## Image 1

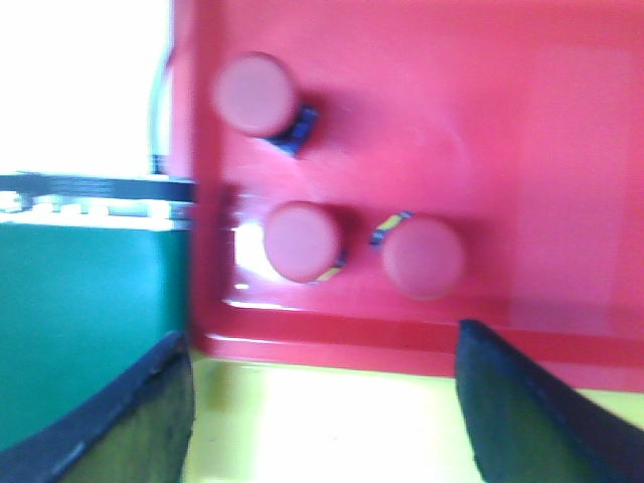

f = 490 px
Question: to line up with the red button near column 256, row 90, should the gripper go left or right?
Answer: left

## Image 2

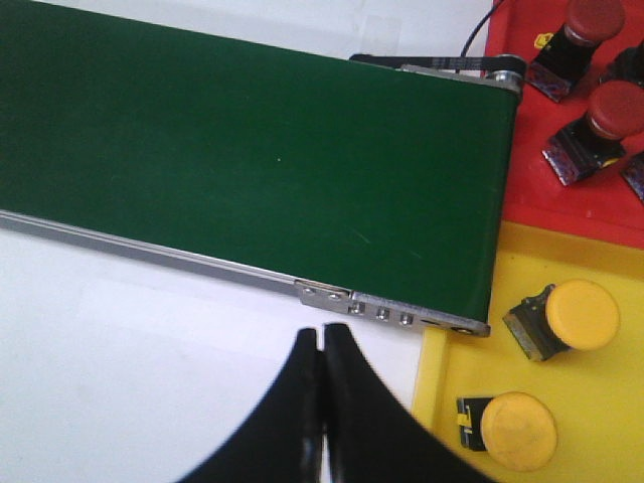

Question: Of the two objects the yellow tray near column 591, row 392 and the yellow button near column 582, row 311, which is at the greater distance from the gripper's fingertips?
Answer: yellow tray

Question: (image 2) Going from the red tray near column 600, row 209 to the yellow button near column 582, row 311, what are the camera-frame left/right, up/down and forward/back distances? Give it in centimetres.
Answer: left: 6.2, down: 6.0 and back: 9.3

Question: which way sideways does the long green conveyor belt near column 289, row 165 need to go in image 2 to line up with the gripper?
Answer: right

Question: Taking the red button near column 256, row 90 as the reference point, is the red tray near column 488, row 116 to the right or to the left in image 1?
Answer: right

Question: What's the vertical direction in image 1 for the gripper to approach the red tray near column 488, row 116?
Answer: up

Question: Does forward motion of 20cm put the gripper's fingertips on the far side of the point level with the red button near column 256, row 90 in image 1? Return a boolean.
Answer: true

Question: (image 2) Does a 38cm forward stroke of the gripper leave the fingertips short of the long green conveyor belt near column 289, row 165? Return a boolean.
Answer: false

